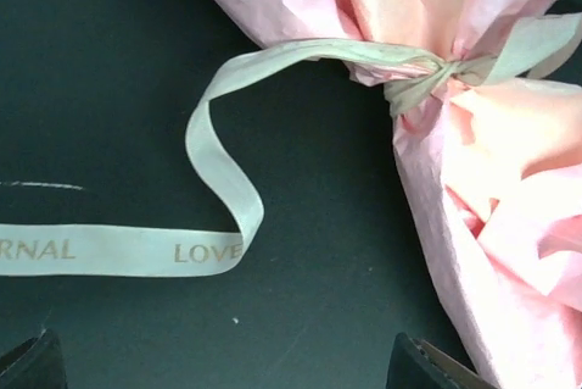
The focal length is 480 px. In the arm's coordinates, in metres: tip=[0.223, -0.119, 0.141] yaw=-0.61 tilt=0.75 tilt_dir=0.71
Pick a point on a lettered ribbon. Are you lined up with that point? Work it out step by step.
Lettered ribbon: at (541, 43)
Going straight down, the gripper lands at: (163, 345)
Offset right in the image ~ 0.149 m
Offset up in the image ~ 0.127 m
Image right, in the arm's axes = (cos(yaw), sin(yaw)) = (cos(-0.61), sin(-0.61)) = (0.820, -0.573)
Image up, in the arm's axes = (-sin(yaw), cos(yaw)) = (0.573, 0.820)
Move = offset right * image right + offset up * image up = 0.149 * (0.820, -0.573) + 0.127 * (0.573, 0.820) = (0.195, 0.019) m
Target = tip + move = (0.223, -0.119) + (0.195, 0.019) = (0.418, -0.100) m
Distance to move = sqrt(0.195**2 + 0.019**2) = 0.196 m
Lined up (within 0.02 m)? 0.196 >= 0.02, so no
